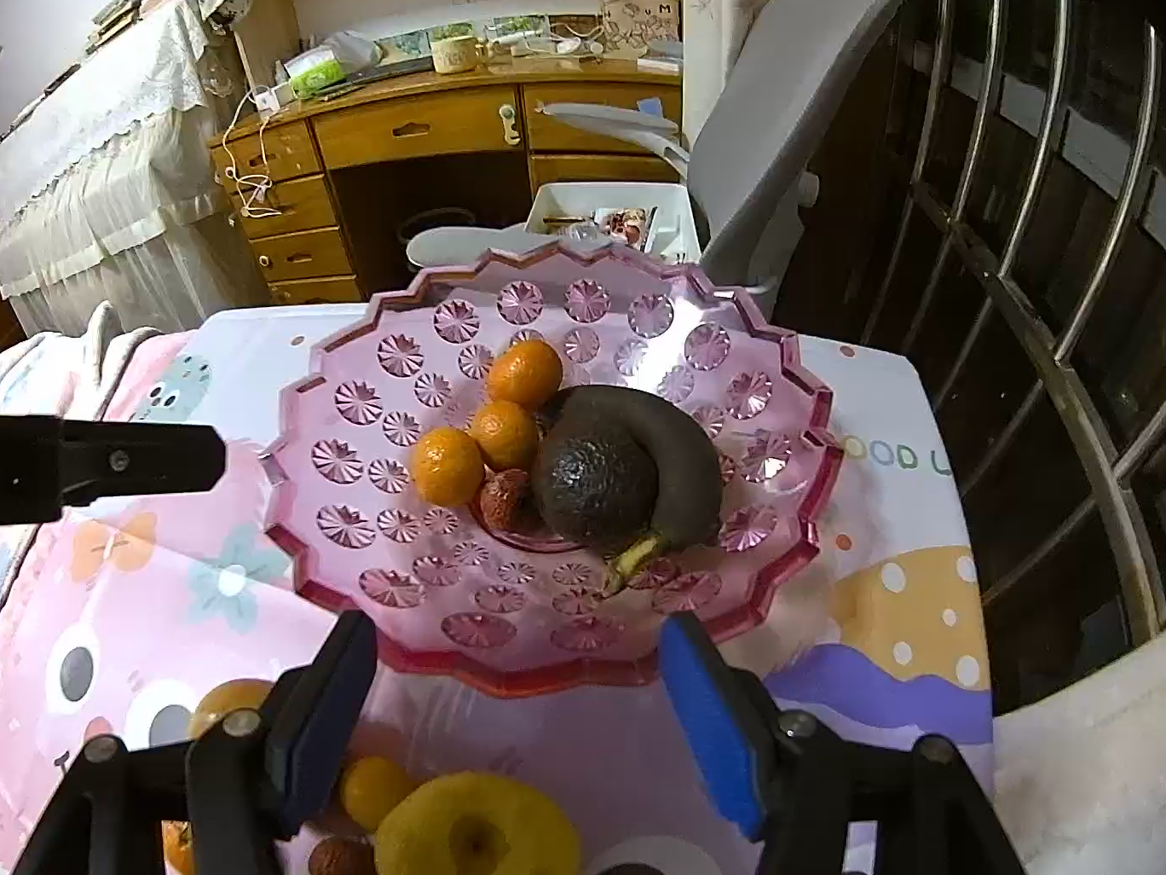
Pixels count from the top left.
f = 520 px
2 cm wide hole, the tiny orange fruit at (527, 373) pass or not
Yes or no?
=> No.
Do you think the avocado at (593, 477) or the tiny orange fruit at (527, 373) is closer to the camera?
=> avocado
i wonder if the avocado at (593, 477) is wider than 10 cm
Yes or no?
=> No.
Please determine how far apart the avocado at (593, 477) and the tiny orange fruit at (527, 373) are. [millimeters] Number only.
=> 82
